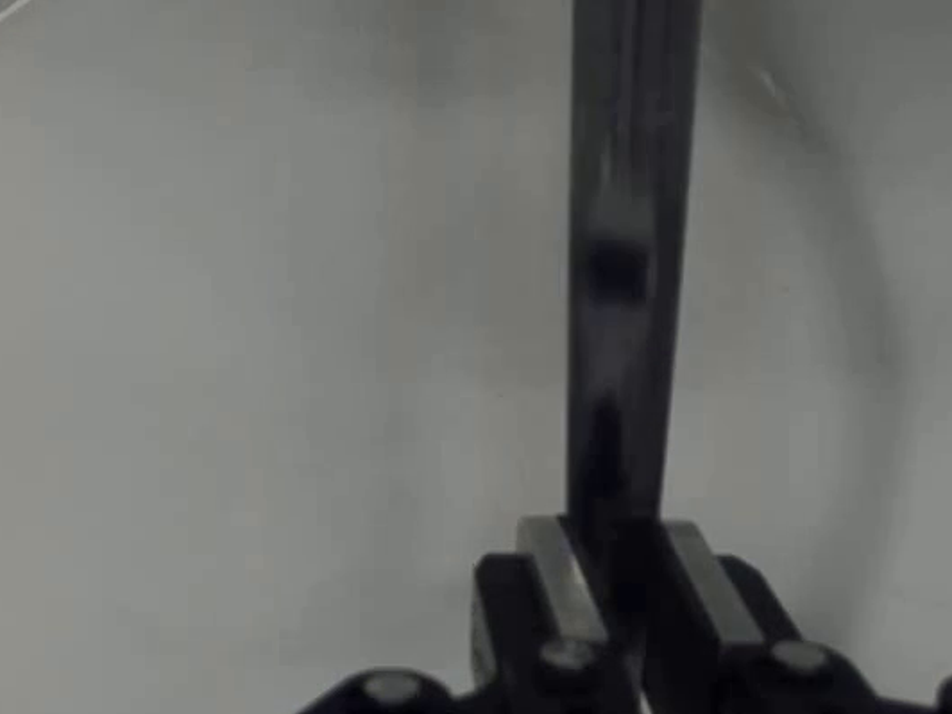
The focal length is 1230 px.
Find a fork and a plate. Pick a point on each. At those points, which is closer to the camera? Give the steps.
Fork: pixel (632, 167), depth ≈ 14.9 cm
Plate: pixel (138, 348), depth ≈ 19.4 cm
Depths: 14.9 < 19.4
Answer: fork
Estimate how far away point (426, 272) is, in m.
0.188
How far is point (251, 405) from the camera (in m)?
0.196
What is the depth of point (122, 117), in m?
0.183
